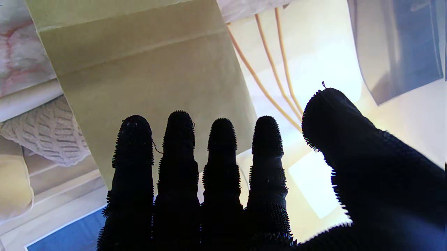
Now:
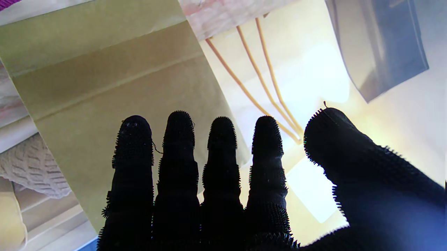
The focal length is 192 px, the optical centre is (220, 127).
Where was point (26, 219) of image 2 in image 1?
[33, 183]
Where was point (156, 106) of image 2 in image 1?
[177, 76]
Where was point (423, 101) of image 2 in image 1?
[433, 109]
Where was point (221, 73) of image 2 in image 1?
hidden
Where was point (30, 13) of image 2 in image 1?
out of view
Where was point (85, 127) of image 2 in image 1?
[106, 88]
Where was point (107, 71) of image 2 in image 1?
[131, 37]
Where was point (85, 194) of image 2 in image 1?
[102, 154]
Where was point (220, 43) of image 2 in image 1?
[238, 30]
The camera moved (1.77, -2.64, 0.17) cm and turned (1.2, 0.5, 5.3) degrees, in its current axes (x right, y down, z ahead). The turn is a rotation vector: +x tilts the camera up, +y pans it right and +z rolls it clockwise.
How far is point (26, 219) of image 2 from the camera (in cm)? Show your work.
Match in image 1: (33, 183)
Lens distortion: too large to triangulate
Estimated depth ≈ 35.3 cm
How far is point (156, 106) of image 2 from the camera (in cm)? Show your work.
Match in image 1: (177, 76)
Lens distortion: small
Corrected for the turn = (177, 76) rotated by (-1.2, -0.5, -5.3) degrees = (171, 84)
Parallax in y = 84 - 106 = -22 px
Pixels from centre = 84 - 127 = -43 px
Depth = (focal length * move down - pixels from centre * move ahead) / parallax = (192 * (-2.64) - (-43) * 0.17) / (-22) = (-506.88 - (-7.31)) / (-22) = -499.57 / (-22) = 22.7 cm
